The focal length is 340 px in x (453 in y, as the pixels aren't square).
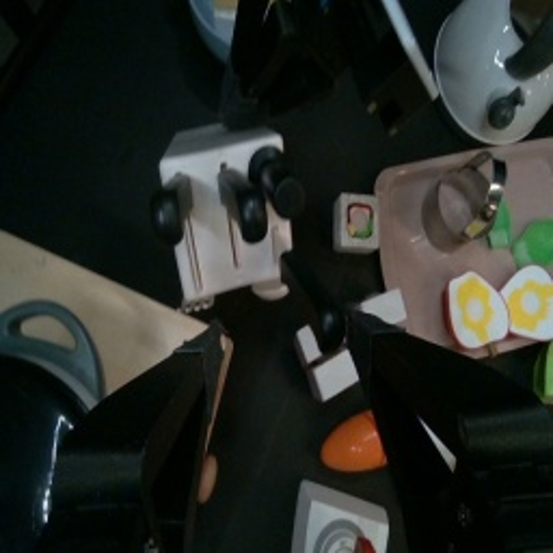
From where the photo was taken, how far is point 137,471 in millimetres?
70

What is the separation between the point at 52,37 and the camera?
328 millimetres

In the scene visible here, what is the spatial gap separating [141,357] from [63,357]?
0.168ft

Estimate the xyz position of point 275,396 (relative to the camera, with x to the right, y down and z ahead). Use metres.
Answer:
(0.004, 0.079, 0.304)

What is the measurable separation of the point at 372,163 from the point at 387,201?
35 mm

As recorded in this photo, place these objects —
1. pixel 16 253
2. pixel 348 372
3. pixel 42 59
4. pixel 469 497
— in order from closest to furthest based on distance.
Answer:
pixel 469 497 → pixel 16 253 → pixel 348 372 → pixel 42 59

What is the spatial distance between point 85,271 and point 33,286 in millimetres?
29

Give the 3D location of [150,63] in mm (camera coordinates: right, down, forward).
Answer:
(-121, -162, 334)

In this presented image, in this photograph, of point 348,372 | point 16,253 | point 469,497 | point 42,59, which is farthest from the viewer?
point 42,59

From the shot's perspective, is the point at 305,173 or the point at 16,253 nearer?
the point at 16,253

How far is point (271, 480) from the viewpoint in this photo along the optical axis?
293 mm

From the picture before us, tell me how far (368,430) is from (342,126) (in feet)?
0.73

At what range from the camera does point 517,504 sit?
0.07 meters

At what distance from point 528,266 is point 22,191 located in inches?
18.77

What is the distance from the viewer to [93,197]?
1.022 feet

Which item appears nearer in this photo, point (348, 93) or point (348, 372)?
point (348, 372)

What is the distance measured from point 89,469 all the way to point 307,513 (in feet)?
0.78

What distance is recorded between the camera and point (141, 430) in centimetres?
7.6

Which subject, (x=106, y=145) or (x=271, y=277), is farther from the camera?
(x=106, y=145)

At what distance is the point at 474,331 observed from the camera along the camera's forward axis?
301 mm

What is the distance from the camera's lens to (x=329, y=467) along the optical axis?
0.30 metres

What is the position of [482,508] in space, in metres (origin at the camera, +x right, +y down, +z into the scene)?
(0.043, 0.035, 0.067)

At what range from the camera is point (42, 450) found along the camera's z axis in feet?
0.40
